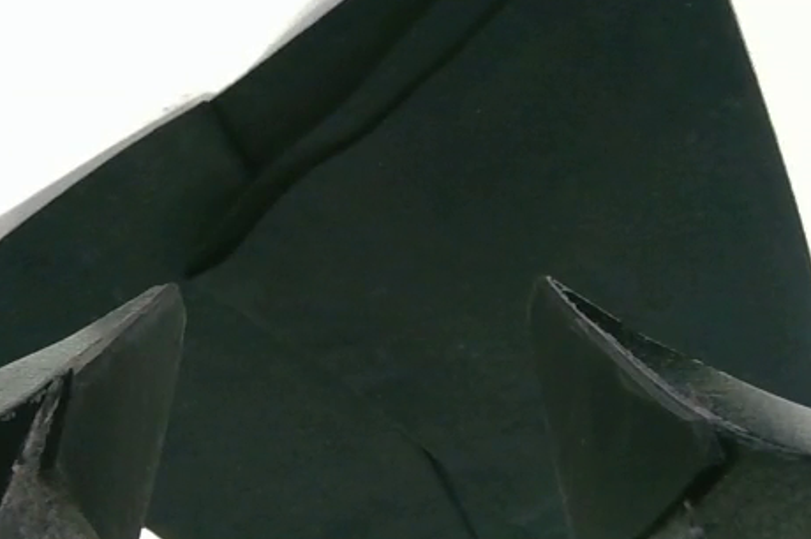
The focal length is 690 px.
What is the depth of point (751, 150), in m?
0.227
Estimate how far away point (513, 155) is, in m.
0.215
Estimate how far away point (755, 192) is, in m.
0.236
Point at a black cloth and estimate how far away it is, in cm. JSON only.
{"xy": [529, 103], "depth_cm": 20.7}
